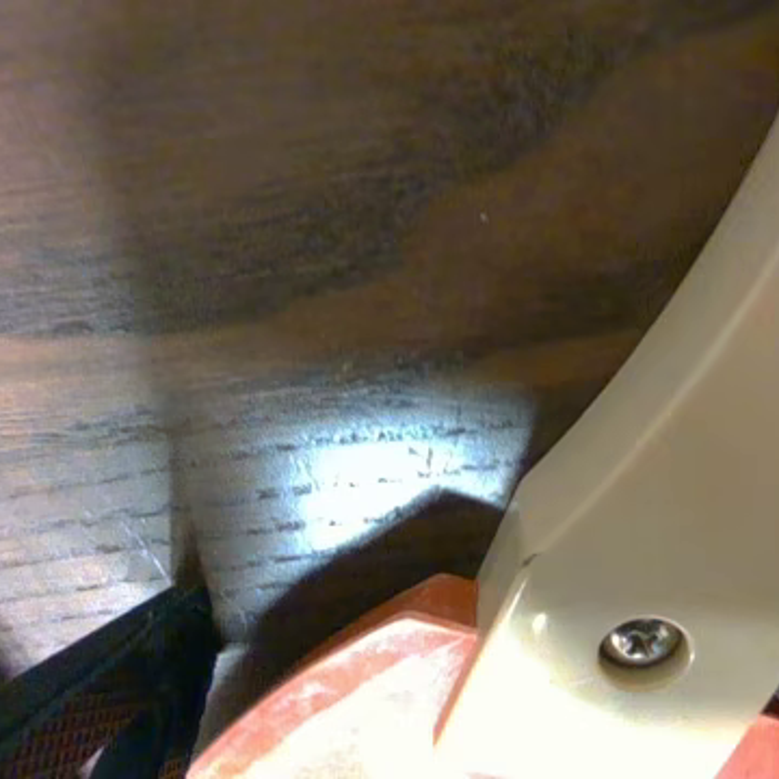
The planar move that aligns the end effector with the cream handle is 2 cm to the right and 3 cm up.
